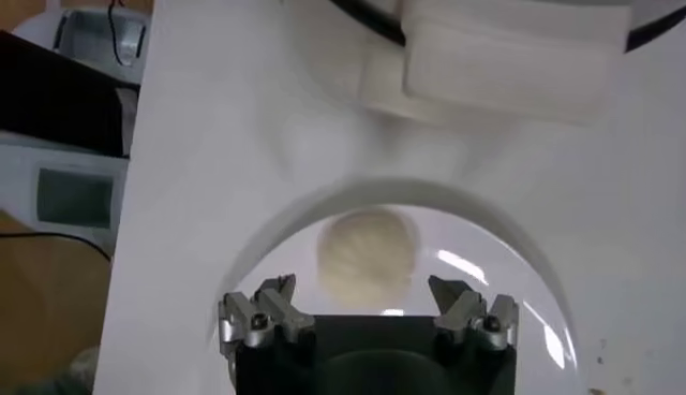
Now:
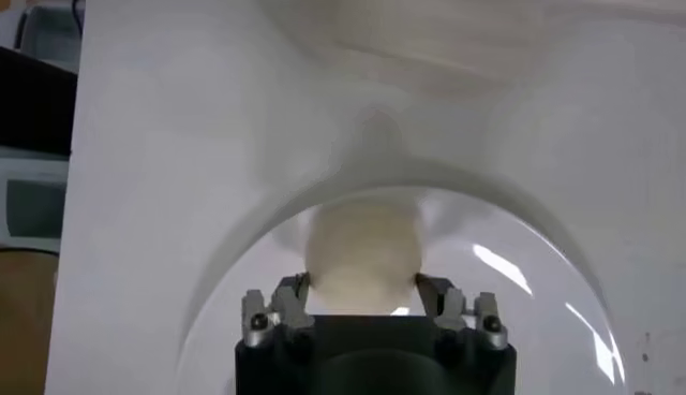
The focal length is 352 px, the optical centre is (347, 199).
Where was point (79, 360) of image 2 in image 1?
[125, 331]
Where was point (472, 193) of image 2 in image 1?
[459, 211]
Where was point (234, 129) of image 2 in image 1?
[261, 146]
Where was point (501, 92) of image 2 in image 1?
[488, 127]
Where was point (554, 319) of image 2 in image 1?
[522, 321]
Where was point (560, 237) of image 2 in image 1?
[532, 253]
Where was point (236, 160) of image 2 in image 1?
[262, 173]
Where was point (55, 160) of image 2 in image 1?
[84, 153]
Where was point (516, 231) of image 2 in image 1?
[492, 245]
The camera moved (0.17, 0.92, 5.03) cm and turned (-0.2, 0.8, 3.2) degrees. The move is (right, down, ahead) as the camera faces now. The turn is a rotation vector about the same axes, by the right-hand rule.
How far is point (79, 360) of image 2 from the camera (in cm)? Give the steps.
In image 1: (125, 331)
Lens distortion: small
Corrected for the turn = (125, 331) rotated by (0.2, -0.8, -3.2) degrees = (126, 343)
Disparity in x = 126 - 79 = 47 px
Pixels from centre = 126 - 347 = -221 px
Depth = (focal length × move right - pixels from centre × move ahead) / disparity = (352 × 0.17 - (-221) × 5.03) / 47 = (59.84 - (-1111.63)) / 47 = 1171.47 / 47 = 24.9 cm
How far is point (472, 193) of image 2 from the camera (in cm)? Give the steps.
In image 1: (459, 211)
Lens distortion: small
Corrected for the turn = (459, 211) rotated by (0.2, -0.8, -3.2) degrees = (454, 204)
Disparity in x = 454 - 472 = -18 px
Pixels from centre = 454 - 347 = 107 px
Depth = (focal length × move right - pixels from centre × move ahead) / disparity = (352 × 0.17 - 107 × 5.03) / (-18) = (59.84 - 538.21) / (-18) = -478.37 / (-18) = 26.6 cm
